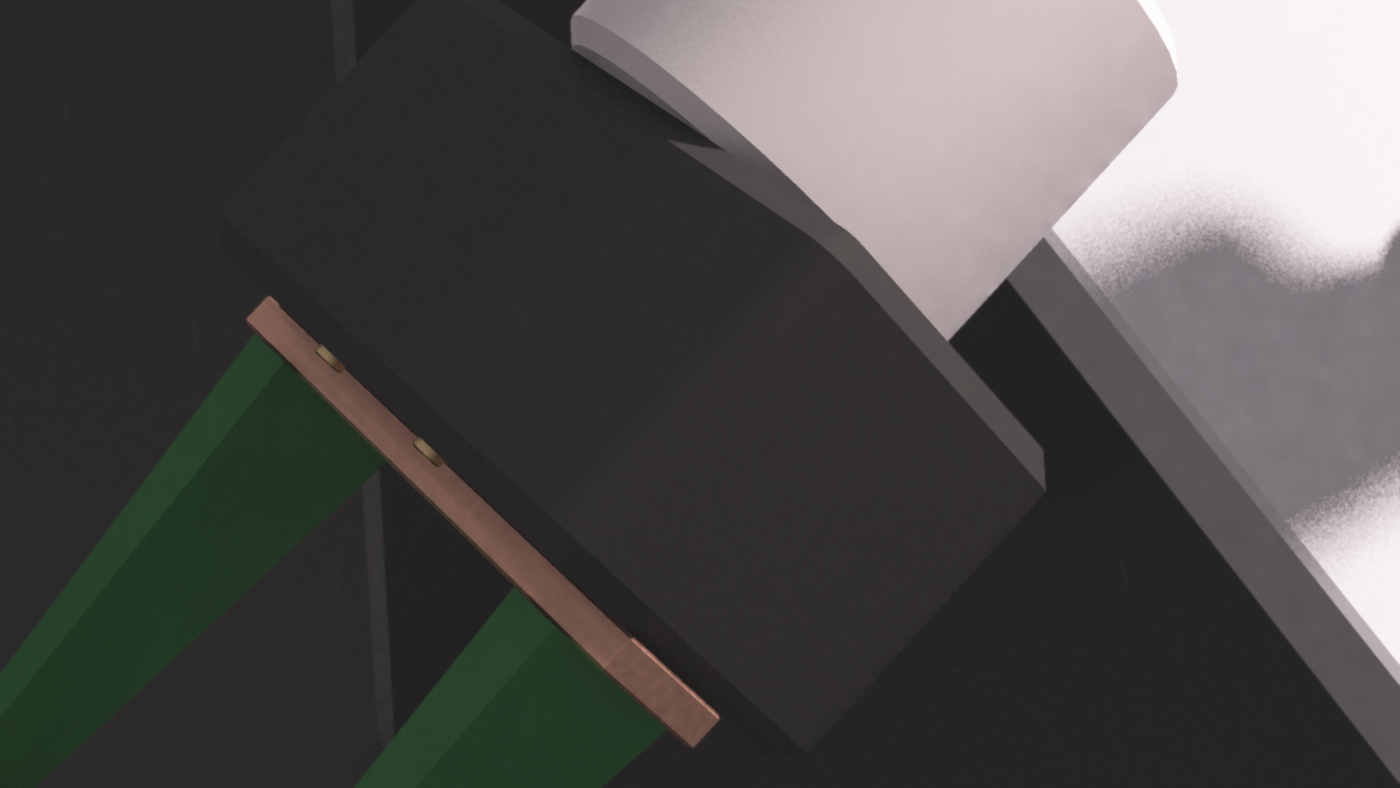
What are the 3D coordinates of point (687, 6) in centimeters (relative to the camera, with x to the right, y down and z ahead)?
(-0.2, -5.3, 44.0)

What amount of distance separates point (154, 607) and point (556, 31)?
0.739m

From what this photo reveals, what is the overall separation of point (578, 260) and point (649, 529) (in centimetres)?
4.5

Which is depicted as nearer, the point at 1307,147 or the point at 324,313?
the point at 324,313

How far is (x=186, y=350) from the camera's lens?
1.714 m

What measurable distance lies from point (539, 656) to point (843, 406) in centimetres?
5.1

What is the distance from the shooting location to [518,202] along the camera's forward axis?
0.446 metres

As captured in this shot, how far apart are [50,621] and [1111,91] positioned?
0.181 metres

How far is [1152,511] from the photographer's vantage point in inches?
66.06

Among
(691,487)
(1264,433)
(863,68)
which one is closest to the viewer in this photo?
(691,487)

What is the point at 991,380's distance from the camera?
1577 mm

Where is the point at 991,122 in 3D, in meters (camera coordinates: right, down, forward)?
(0.040, -0.037, 0.439)

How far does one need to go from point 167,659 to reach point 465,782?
94mm

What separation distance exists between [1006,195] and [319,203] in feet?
0.340

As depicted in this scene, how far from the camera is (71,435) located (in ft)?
5.498

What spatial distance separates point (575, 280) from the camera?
0.428 m

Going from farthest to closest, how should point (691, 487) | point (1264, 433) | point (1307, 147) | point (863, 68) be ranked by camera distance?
point (1307, 147) → point (1264, 433) → point (863, 68) → point (691, 487)

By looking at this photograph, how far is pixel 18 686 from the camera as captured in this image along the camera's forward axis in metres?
0.488

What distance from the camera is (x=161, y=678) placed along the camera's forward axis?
158.7 cm

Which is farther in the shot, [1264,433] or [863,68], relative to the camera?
[1264,433]

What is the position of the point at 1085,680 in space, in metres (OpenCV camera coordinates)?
(0.194, 0.144, 1.612)

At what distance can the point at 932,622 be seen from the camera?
5.344 ft

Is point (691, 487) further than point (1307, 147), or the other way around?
point (1307, 147)
